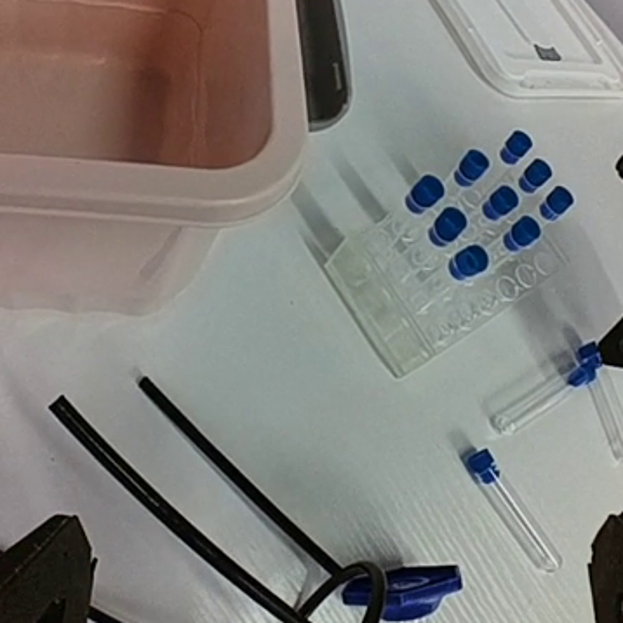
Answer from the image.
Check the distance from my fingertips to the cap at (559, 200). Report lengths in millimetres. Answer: About 248 millimetres
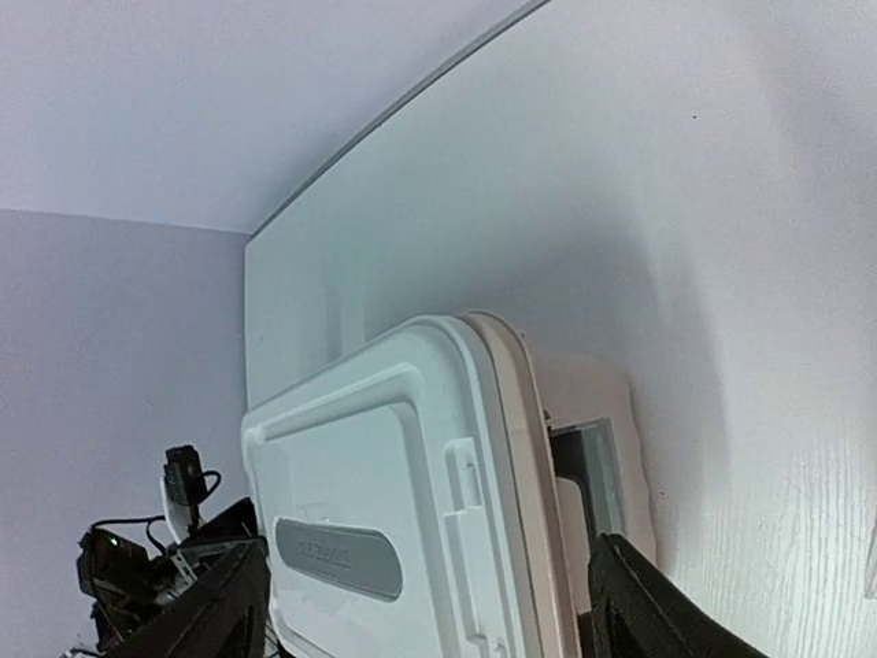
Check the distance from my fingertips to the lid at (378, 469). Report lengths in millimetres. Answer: About 118 millimetres
